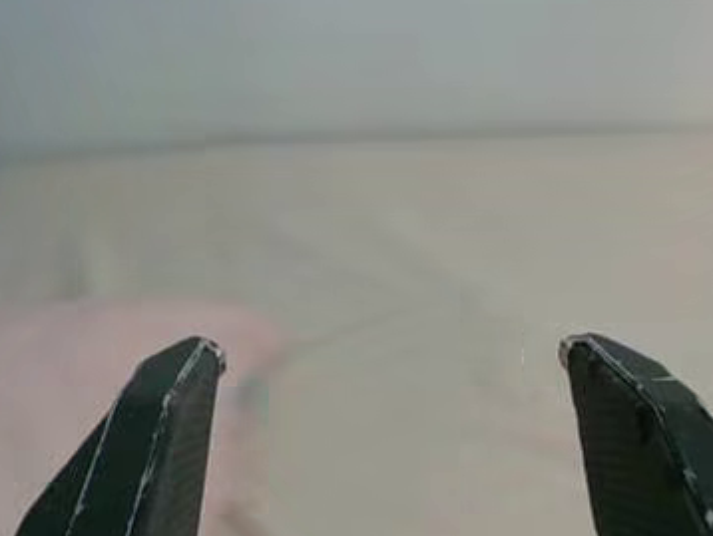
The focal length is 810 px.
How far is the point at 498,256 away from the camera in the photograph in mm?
798

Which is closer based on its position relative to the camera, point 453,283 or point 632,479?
point 632,479

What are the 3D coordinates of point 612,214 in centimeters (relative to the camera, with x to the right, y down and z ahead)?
(26.6, -5.7, 85.0)

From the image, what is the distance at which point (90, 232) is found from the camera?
0.823 metres

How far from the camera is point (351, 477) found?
577 millimetres

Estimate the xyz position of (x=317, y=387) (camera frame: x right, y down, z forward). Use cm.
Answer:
(-3.1, 9.5, 65.4)

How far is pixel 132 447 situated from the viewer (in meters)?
0.083

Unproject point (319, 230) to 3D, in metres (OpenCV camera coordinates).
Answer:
(-0.037, -0.039, 0.825)

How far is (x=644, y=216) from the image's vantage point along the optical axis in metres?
0.848

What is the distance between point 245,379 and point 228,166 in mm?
372

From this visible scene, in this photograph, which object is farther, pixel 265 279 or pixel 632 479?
pixel 265 279

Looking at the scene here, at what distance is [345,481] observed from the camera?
1.884 ft

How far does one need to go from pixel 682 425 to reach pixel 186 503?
0.054 meters

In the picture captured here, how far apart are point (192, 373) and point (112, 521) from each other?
0.083ft

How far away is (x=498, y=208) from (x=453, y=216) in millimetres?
51

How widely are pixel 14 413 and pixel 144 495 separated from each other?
1.423ft

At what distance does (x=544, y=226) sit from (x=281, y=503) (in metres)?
0.417

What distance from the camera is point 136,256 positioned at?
795mm

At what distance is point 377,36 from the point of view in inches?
35.87

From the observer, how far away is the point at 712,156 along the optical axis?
95.4 centimetres
